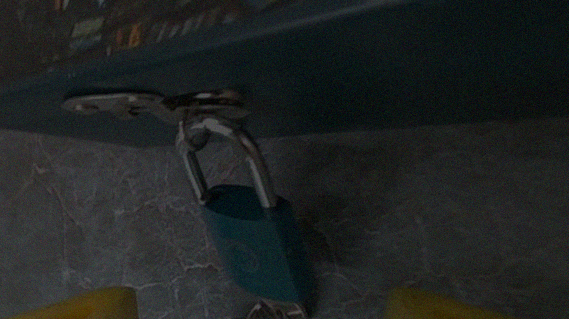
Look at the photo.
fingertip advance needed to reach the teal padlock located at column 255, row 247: 2.4 centimetres.
